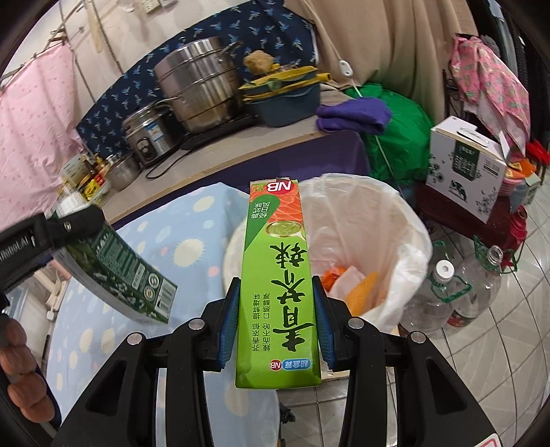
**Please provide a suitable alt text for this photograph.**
Robotic grippers are at work in a cluttered kitchen with a pale blue dotted tablecloth and a large white bag.

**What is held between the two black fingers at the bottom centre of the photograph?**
The fingers are holding a tall, bright green package with a red and orange top and dark characters on its front.

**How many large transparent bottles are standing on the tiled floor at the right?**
Two bottles

**How far does the carton located at [120, 275] lie from the point of view of this shot? A rough figure will do. Write numbers in words.**
Twelve centimetres.

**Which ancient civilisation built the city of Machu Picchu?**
The Inca civilisation

